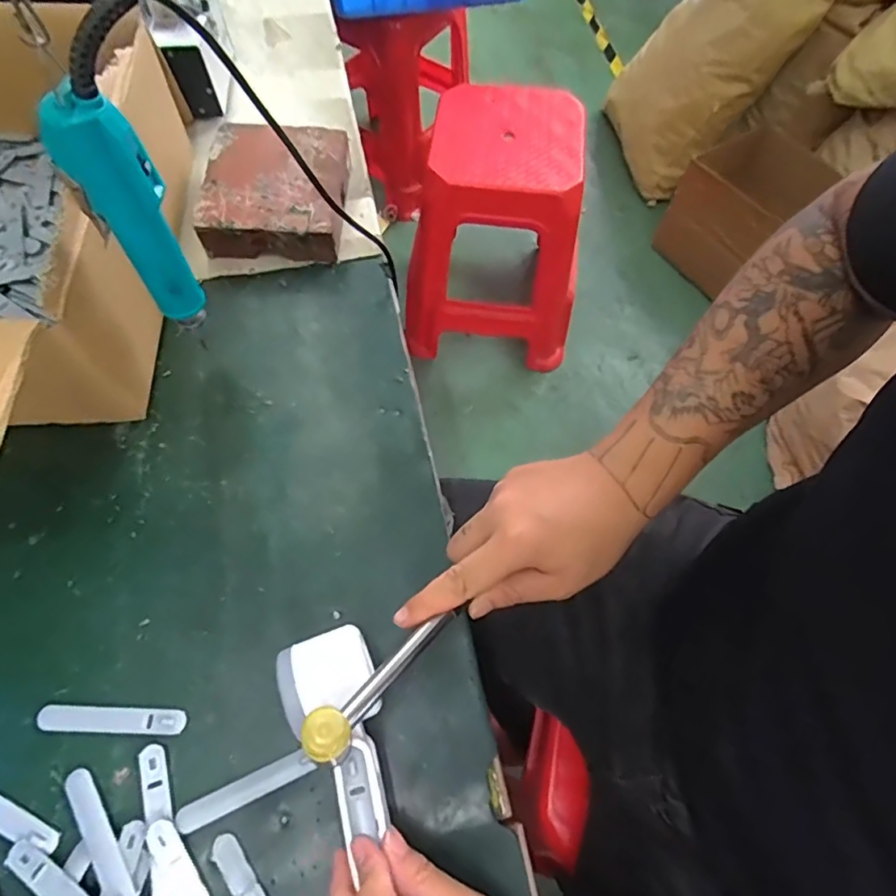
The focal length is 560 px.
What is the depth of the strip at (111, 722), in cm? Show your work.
Endpoints: (36, 717), (186, 723)
True size ≈ 10.1 cm
Size in pixels = √((186 - 36)² + (723 - 717)²) = 150 px
Distance = focal length × true size / size in pixels = 560 × 10.1 / 150 = 37.7 cm
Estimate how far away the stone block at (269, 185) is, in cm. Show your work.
Endpoints: (197, 197), (345, 196)
True size ≈ 15.0 cm
Size in pixels = √((345 - 197)² + (197 - 196)²) = 148 px
Distance = focal length × true size / size in pixels = 560 × 15.0 / 148 = 56.8 cm
